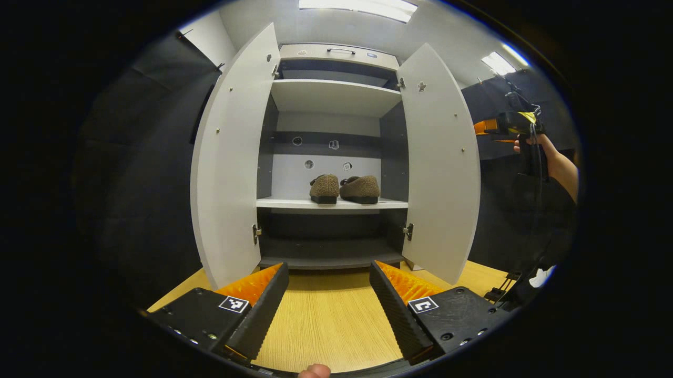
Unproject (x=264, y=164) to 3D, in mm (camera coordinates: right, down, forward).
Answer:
(-255, -107, 558)

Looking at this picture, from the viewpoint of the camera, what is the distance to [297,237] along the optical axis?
2.412ft

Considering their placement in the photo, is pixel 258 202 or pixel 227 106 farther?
pixel 258 202

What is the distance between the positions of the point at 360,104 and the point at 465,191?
53.2cm

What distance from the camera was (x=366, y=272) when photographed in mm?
633

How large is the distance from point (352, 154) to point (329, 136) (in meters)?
0.135

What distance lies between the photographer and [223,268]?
0.241 m

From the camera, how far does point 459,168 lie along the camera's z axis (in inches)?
11.63

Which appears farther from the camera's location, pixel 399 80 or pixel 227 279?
pixel 399 80

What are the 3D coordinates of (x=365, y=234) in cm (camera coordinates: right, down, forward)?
(14.3, 23.8, 77.3)

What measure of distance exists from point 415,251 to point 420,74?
627mm

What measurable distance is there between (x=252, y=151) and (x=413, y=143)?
474mm

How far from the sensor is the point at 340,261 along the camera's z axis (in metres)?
0.539

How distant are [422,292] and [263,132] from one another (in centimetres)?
59.1

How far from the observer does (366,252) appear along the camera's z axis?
23.77 inches

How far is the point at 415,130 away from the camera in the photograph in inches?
17.29

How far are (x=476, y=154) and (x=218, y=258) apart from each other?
0.549 meters

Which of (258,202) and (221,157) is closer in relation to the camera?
(221,157)

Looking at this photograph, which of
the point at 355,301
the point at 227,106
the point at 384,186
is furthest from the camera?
the point at 384,186

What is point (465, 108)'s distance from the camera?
0.240 meters

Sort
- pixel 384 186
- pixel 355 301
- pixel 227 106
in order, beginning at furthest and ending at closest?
pixel 384 186, pixel 355 301, pixel 227 106

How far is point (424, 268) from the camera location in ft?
1.289

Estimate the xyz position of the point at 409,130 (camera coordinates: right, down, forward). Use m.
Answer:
(0.236, -0.216, 0.466)
